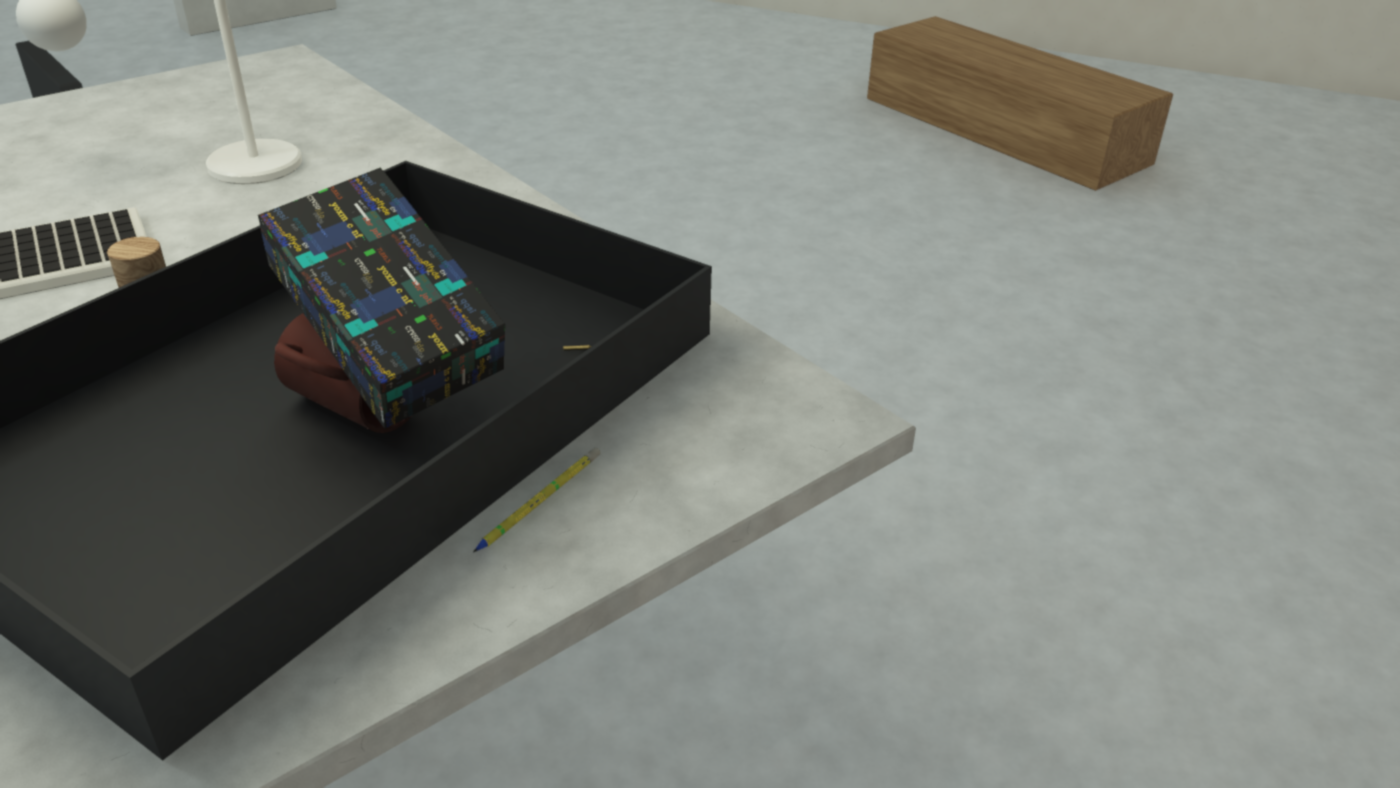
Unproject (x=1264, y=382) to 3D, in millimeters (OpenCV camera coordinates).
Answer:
(1099, -22, 2216)

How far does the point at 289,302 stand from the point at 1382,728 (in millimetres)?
1493

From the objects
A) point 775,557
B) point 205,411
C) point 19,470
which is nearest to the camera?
point 19,470

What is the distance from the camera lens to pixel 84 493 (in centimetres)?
88.6

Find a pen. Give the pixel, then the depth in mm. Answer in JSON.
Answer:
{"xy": [537, 499], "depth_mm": 886}

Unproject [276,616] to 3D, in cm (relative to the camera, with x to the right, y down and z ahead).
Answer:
(-27.2, 14.3, 73.2)

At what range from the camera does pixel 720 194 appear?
285.3 cm

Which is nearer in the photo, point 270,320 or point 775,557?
point 270,320

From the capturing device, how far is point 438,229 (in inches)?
49.40

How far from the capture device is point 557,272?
3.863ft

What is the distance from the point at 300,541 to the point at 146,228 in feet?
1.939

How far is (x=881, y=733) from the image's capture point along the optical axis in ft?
4.963

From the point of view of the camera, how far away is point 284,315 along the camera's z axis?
1107 mm

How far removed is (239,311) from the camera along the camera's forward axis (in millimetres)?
1111

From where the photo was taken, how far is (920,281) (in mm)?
2513

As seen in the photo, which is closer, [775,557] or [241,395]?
[241,395]

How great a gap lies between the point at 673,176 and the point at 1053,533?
1.490 metres

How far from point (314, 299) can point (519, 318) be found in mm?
267
